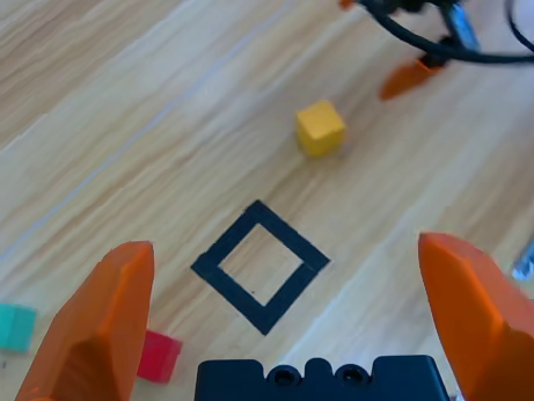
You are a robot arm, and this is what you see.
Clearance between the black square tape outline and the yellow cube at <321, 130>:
2.8 inches
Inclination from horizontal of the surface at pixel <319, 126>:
2 degrees
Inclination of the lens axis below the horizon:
67 degrees
